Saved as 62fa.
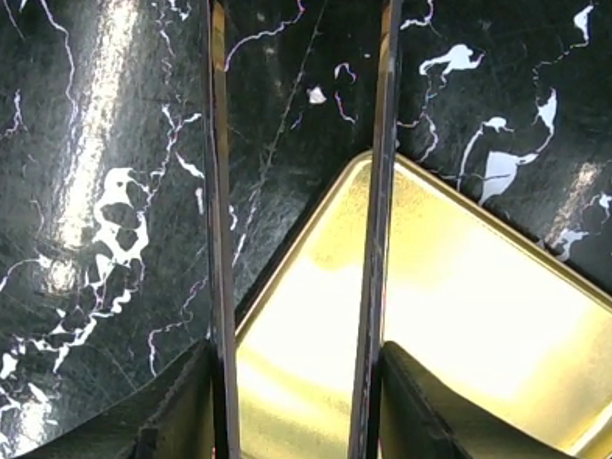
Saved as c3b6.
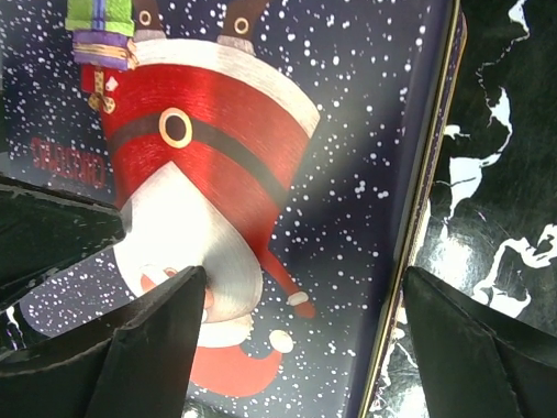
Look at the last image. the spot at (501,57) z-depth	15.6 centimetres
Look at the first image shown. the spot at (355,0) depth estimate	23.4 centimetres
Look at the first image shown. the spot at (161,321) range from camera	27.7 centimetres
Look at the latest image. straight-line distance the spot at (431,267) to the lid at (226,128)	11.6 centimetres
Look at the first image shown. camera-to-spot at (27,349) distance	28.5 centimetres
